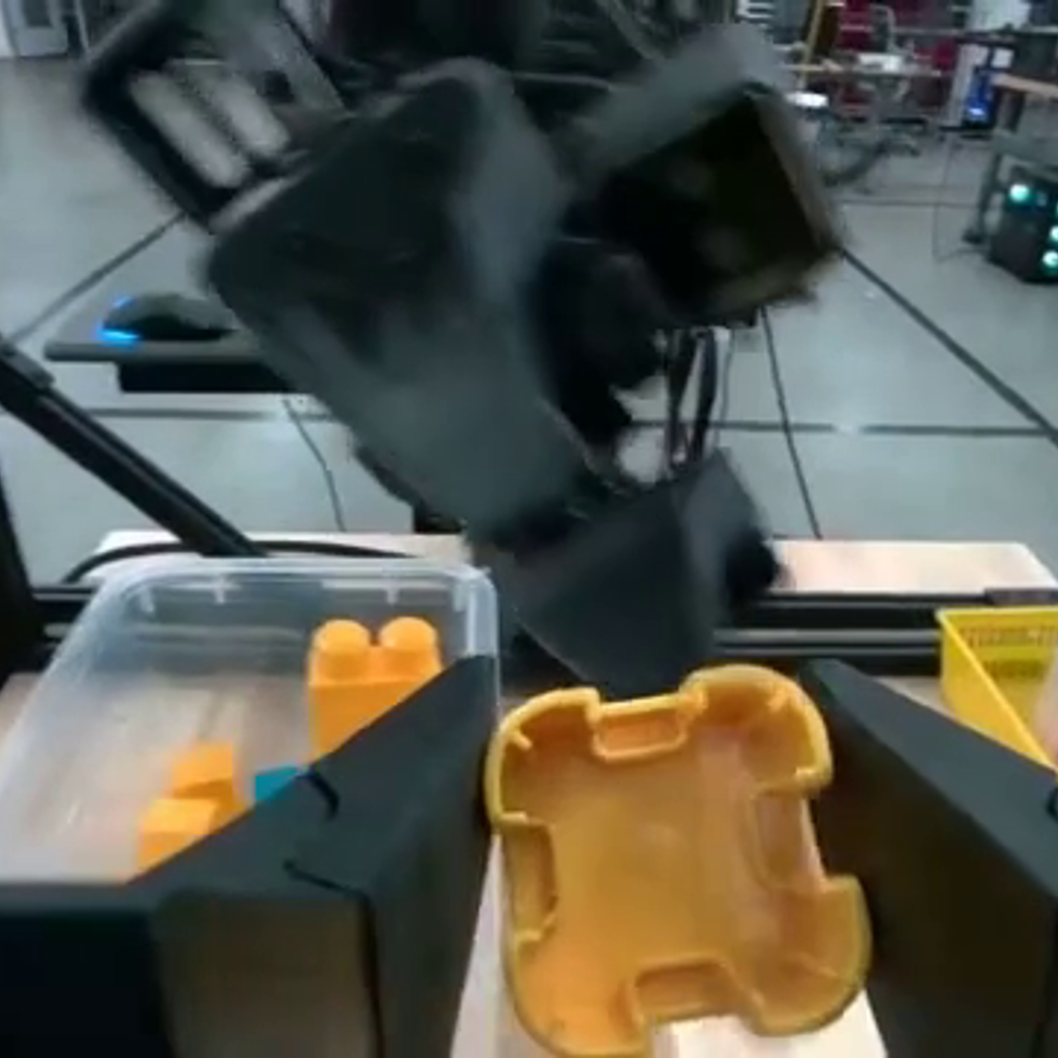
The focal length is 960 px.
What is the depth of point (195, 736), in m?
0.582
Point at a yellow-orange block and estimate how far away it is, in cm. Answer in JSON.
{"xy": [668, 862], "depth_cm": 9.1}
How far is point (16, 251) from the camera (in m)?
3.728
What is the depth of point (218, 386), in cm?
98.5
